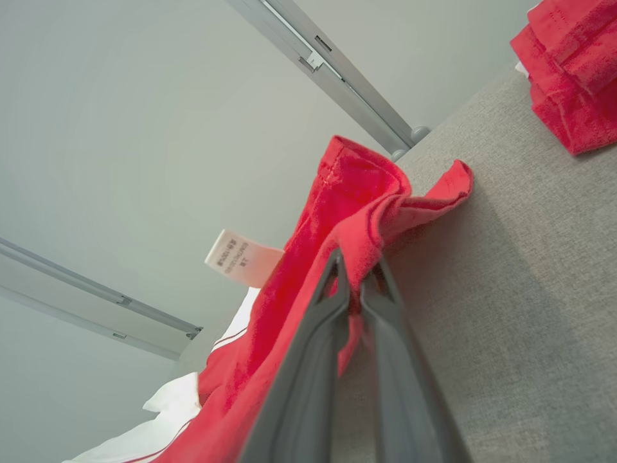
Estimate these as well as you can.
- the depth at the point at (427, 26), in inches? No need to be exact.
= 20
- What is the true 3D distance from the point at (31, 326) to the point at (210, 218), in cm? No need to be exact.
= 63
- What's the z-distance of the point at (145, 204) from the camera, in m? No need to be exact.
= 0.83
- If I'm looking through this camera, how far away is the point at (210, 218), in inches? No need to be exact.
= 33
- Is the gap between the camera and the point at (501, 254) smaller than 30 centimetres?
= Yes
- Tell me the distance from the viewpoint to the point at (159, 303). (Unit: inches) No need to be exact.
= 44
